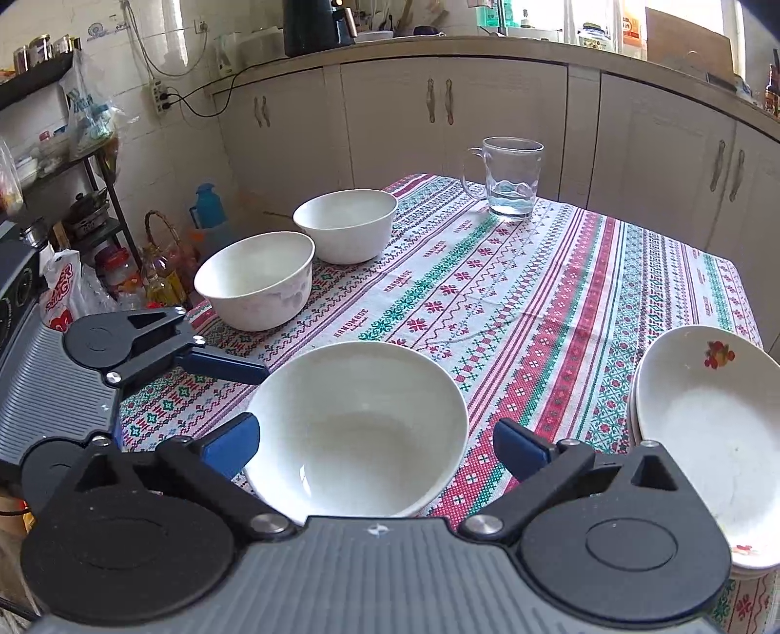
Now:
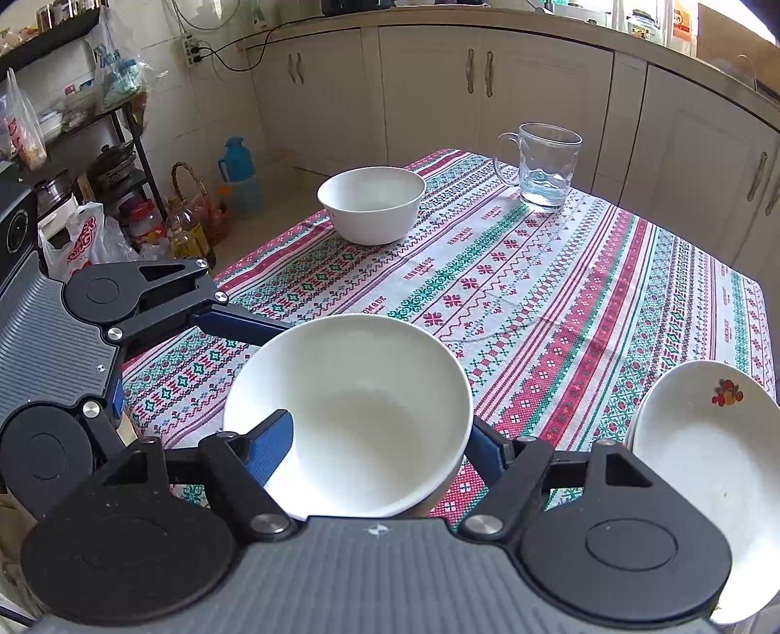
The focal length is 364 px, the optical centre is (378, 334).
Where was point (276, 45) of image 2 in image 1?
[242, 89]
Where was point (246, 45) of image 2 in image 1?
[213, 90]
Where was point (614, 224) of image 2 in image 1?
[583, 225]
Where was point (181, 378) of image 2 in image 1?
[166, 402]
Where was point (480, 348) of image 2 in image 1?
[467, 346]
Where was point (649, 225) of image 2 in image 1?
[617, 222]
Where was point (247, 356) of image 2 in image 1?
hidden
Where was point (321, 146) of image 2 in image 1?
[289, 188]
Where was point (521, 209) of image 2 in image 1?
[491, 220]
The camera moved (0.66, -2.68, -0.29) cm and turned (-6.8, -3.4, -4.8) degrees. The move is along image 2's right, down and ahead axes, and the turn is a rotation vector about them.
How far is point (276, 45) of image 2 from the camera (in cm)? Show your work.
In image 1: (242, 89)
Lens distortion: too large to triangulate
Depth by eye: about 116.2 cm
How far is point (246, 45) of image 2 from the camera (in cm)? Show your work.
In image 1: (213, 90)
Lens distortion: too large to triangulate
Depth by eye: about 122.4 cm
